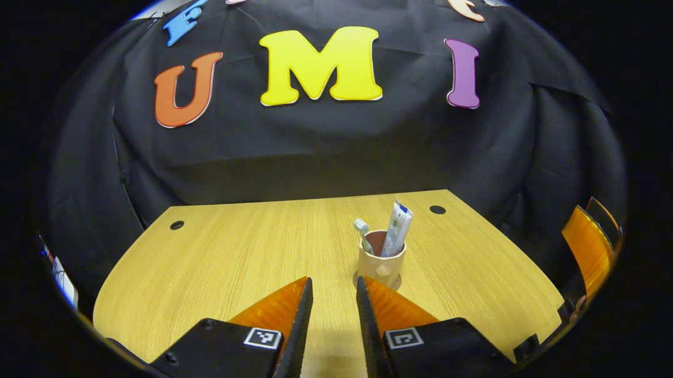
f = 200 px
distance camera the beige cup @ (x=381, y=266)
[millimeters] roughly 273 mm
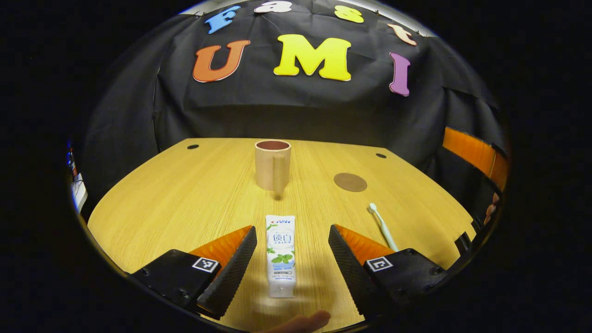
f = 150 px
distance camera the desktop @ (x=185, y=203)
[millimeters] roughly 234 mm
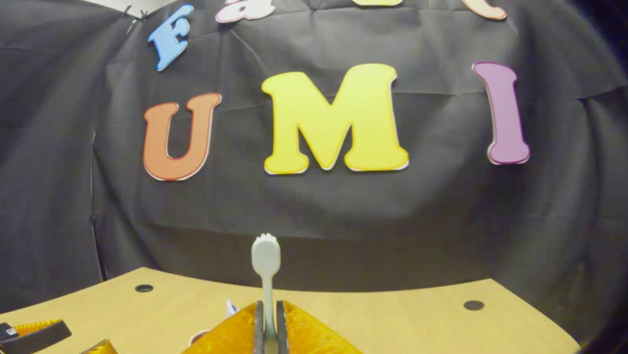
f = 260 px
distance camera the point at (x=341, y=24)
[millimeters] roughly 660 mm
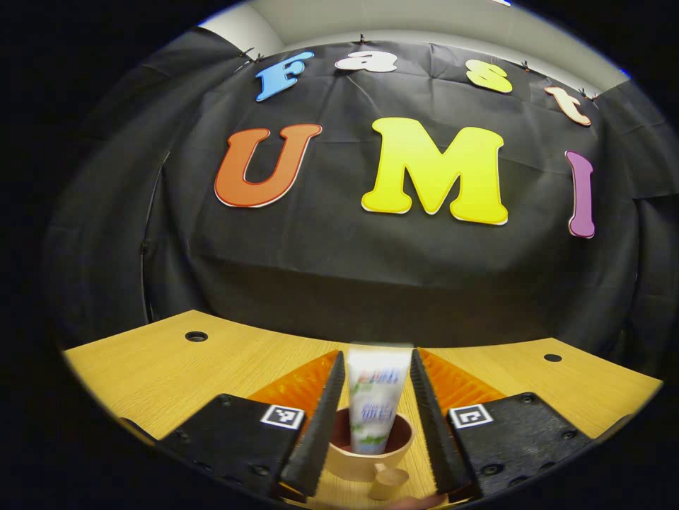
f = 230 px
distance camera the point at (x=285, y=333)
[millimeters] roughly 525 mm
